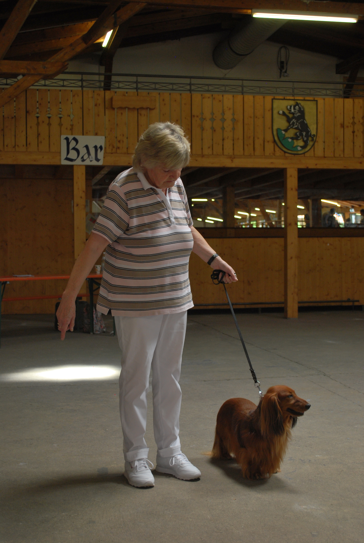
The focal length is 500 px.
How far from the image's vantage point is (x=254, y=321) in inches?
352

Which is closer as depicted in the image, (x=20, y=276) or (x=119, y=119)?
(x=20, y=276)

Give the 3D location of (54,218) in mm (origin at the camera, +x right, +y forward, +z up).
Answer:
(-2620, 10359, 1086)

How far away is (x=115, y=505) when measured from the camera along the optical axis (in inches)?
85.5

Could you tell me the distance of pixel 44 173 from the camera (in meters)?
10.2

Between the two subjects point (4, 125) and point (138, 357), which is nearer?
point (138, 357)

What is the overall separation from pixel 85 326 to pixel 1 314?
70.0 inches

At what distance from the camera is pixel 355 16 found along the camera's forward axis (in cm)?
803

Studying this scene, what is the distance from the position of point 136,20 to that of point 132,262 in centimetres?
1035

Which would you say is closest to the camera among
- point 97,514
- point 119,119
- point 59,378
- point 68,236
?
point 97,514

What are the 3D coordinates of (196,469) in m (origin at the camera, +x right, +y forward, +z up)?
(0.07, 2.46, -0.96)

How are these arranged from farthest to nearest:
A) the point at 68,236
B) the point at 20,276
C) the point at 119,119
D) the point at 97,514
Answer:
the point at 68,236
the point at 119,119
the point at 20,276
the point at 97,514

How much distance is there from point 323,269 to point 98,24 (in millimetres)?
6412

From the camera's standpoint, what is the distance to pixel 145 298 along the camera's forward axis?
228cm

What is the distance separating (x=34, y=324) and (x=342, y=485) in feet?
23.0

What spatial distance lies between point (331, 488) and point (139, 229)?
1.50 meters

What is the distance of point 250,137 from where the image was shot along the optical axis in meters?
9.00

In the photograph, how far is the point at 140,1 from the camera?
7.14 m

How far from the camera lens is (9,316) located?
9.84 m

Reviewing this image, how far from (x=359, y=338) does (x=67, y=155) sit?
5356 mm

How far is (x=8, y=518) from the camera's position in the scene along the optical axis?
6.79ft

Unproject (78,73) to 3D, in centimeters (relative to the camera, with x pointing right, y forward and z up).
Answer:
(-174, 847, 333)

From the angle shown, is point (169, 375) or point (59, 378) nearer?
point (169, 375)
